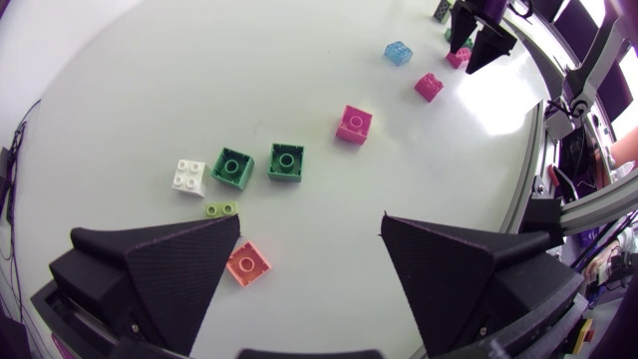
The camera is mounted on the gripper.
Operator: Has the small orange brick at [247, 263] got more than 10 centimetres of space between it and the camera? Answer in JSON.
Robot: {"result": true}
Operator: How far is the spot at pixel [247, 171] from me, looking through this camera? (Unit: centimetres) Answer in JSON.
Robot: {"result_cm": 20.9}
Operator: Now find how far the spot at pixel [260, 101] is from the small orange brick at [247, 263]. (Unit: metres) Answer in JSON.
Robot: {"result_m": 0.180}
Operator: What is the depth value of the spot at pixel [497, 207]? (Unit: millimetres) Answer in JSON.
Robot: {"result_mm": 230}
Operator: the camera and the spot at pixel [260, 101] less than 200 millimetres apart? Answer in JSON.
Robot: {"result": false}
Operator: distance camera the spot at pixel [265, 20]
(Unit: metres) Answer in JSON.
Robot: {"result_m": 0.320}
